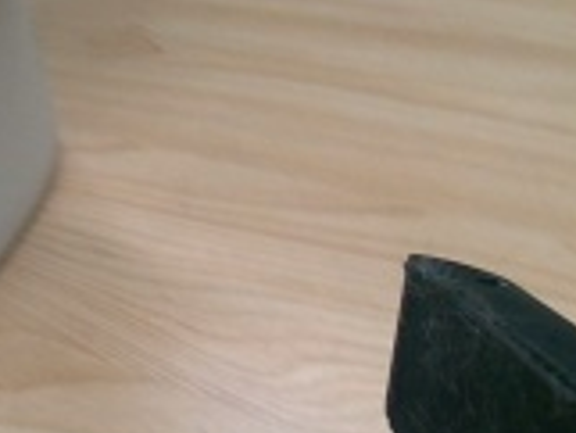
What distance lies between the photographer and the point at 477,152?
301 millimetres

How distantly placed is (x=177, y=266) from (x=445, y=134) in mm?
112

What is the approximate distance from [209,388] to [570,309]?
0.109m

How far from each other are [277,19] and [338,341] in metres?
0.176

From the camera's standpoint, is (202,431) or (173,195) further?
(173,195)

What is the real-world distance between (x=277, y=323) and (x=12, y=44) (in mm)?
125

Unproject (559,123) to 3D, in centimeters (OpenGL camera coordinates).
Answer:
(9.3, 3.2, -31.0)

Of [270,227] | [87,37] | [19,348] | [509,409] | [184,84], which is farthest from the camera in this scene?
[87,37]

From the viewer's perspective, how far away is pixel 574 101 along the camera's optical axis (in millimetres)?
318

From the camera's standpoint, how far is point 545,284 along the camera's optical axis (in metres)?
0.260

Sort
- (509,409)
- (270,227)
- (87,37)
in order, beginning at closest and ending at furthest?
(509,409) < (270,227) < (87,37)

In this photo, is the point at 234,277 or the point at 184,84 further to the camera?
the point at 184,84

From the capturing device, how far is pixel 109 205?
0.948 ft

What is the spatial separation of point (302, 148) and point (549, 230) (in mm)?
89

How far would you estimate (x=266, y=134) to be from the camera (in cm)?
31.3

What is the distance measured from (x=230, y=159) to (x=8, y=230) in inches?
3.52

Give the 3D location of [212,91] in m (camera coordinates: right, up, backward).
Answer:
(-0.033, 0.053, -0.334)

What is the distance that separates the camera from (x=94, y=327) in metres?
0.251

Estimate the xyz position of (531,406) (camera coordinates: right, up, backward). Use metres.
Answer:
(0.023, -0.019, -0.083)

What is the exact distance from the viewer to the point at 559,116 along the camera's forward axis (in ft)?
1.027

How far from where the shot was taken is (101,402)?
23.1 centimetres

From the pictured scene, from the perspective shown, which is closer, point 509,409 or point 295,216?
point 509,409

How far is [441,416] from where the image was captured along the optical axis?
99 millimetres
